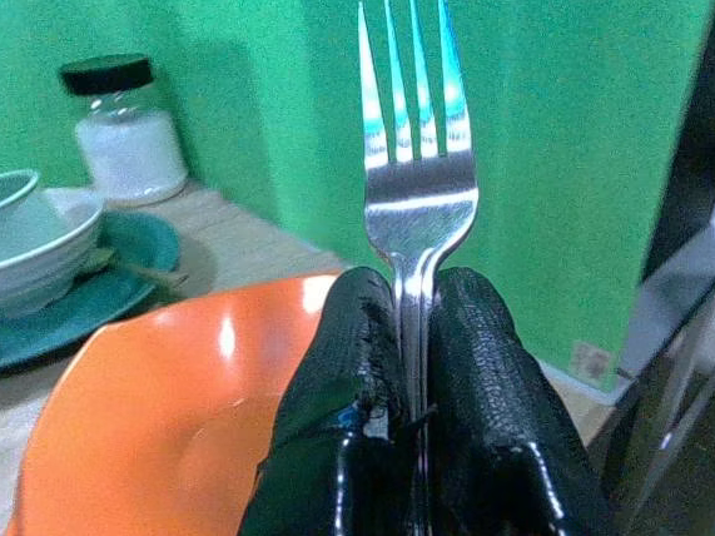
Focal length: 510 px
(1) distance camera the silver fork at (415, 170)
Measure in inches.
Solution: 4.6 inches
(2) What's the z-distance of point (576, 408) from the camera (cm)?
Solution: 28.4 centimetres
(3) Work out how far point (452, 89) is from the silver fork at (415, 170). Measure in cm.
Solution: 2.3 centimetres
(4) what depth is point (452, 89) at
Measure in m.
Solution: 0.120 metres
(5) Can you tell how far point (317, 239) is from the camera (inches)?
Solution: 17.9 inches
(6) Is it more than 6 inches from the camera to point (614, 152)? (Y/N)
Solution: Y
